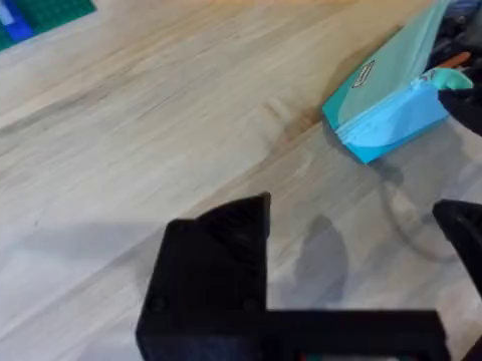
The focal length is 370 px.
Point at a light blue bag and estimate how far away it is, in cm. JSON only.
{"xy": [385, 106], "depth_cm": 31.7}
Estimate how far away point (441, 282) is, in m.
0.386
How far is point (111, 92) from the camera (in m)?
0.323
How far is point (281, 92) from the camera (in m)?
0.373
